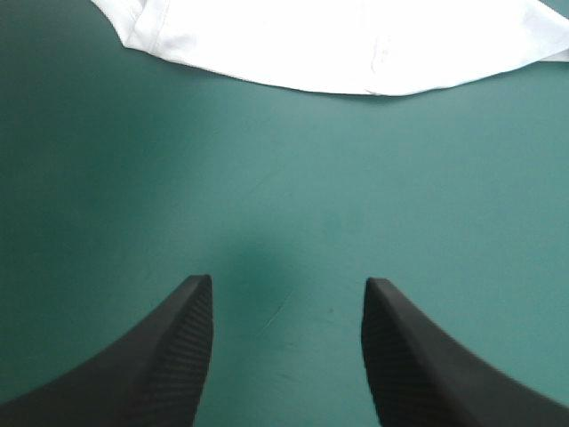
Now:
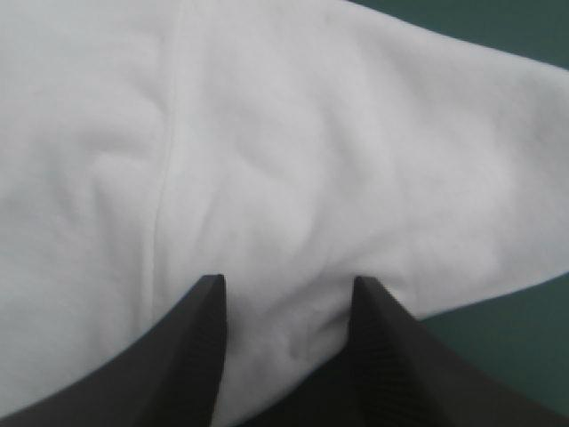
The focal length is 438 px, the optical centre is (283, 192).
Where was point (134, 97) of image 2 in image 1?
out of view
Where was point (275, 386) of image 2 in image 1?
[419, 88]
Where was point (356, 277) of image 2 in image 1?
on the gripper
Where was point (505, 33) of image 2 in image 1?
out of view
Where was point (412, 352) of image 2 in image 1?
on the gripper
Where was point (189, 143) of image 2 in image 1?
out of view
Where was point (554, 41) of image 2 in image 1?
out of view
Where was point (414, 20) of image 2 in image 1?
out of view
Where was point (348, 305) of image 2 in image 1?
on the gripper
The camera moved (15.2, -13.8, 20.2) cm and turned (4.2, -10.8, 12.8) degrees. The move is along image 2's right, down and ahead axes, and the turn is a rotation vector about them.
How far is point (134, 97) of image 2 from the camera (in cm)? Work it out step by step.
Same point in image 1: out of view, so can't triangulate
Depth ≈ 14.6 cm
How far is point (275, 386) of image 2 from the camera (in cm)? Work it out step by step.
Same point in image 1: (419, 88)
Lens distortion: small
Corrected for the turn = (419, 88) rotated by (-4.2, 10.8, -12.8) degrees = (487, 76)
Shift in y = 76 − 386 = -310 px
Pixels from centre = 76 − 192 = -116 px
Depth = (focal length × move down − pixels from centre × move ahead) / shift = (438 × (-13.8) − (-116) × 20.2) / (-310) = (-6044.4 − (-2343.2)) / (-310) = -3701.2 / (-310) = 11.9 cm
